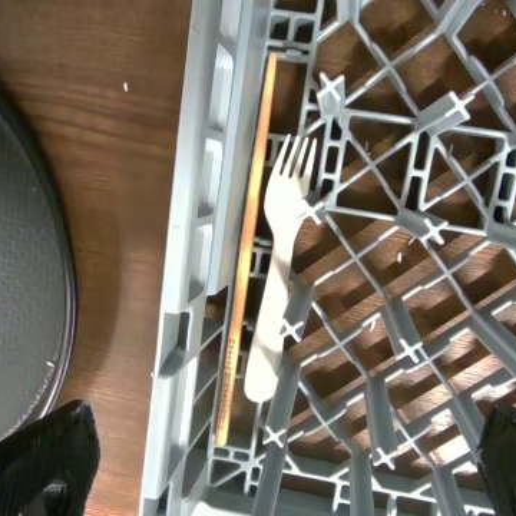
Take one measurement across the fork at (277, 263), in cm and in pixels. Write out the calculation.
Actual size ≈ 15.8 cm
Edges: (258, 402), (295, 138)
Size in the image = √((295 - 258)² + (402 - 138)²) = 267 px
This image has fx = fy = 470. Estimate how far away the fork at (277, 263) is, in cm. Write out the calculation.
Depth = focal length · actual size / size in the image = 470 · 15.8 / 267 = 27.8 cm
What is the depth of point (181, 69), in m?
0.288
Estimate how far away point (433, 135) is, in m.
0.252
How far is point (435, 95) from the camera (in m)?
0.270
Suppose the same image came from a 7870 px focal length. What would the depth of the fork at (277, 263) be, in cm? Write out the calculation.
Depth = focal length · actual size / size in the image = 7870 · 15.8 / 267 = 465.7 cm
